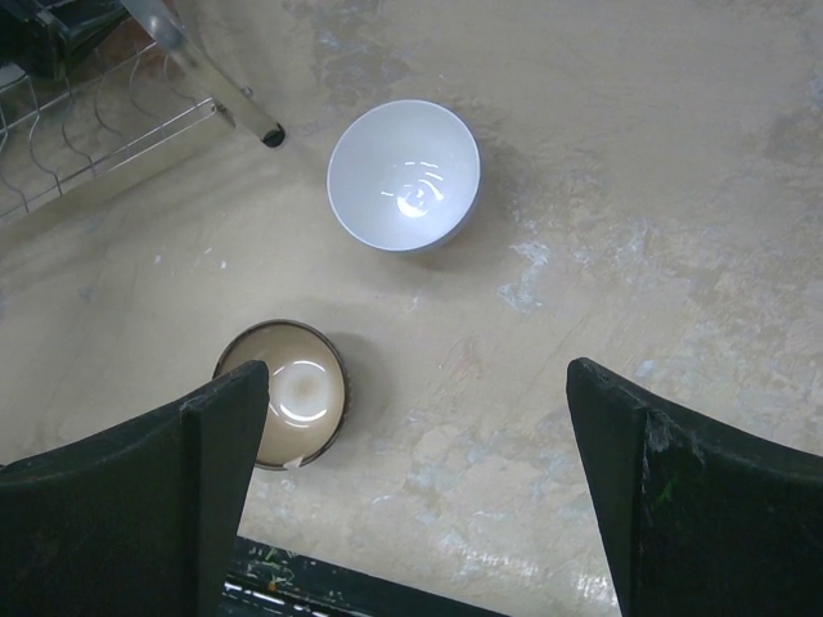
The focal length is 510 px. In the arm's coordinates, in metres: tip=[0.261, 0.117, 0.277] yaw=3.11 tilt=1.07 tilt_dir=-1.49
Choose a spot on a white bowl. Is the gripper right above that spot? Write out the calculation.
White bowl: at (404, 166)
Going straight down, the gripper lands at: (485, 387)
Error right in the image ≈ -0.057 m
Error up in the image ≈ 0.174 m
Image right, in the arm's axes = (cos(yaw), sin(yaw)) = (cos(3.11), sin(3.11)) = (-1.000, 0.032)
Image up, in the arm's axes = (-sin(yaw), cos(yaw)) = (-0.032, -1.000)
Move = error right × image right + error up × image up = -0.057 × (-1.000, 0.032) + 0.174 × (-0.032, -1.000) = (0.051, -0.176) m
Goal = tip + move = (0.261, 0.117) + (0.051, -0.176) = (0.312, -0.059) m
Length of the move = √(0.051² + (-0.176)²) = 0.183 m
Lined up (within 0.02 m)? 0.183 ≥ 0.02, so no
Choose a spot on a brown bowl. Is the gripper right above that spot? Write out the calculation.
Brown bowl: at (306, 372)
Going straight down, the gripper lands at: (485, 387)
Error right in the image ≈ -0.153 m
Error up in the image ≈ 0.014 m
Image right, in the arm's axes = (cos(yaw), sin(yaw)) = (cos(3.11), sin(3.11)) = (-1.000, 0.032)
Image up, in the arm's axes = (-sin(yaw), cos(yaw)) = (-0.032, -1.000)
Move = error right × image right + error up × image up = -0.153 × (-1.000, 0.032) + 0.014 × (-0.032, -1.000) = (0.153, -0.019) m
Goal = tip + move = (0.261, 0.117) + (0.153, -0.019) = (0.414, 0.098) m
Length of the move = √(0.153² + (-0.019)²) = 0.154 m
Lined up (within 0.02 m)? 0.154 ≥ 0.02, so no
